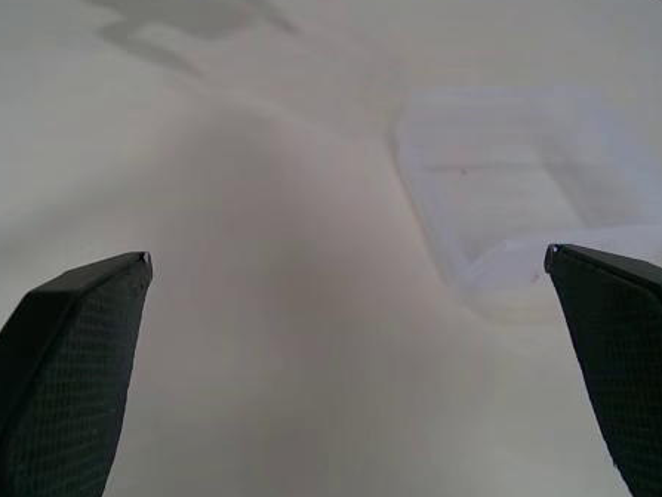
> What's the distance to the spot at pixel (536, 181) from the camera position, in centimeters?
32.9
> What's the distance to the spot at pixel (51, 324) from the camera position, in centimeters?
6.8
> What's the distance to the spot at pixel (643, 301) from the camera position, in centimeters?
7.9
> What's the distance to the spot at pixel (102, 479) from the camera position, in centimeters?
8.1
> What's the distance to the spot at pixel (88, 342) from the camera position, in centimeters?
7.4
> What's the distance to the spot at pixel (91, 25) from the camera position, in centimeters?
36.8
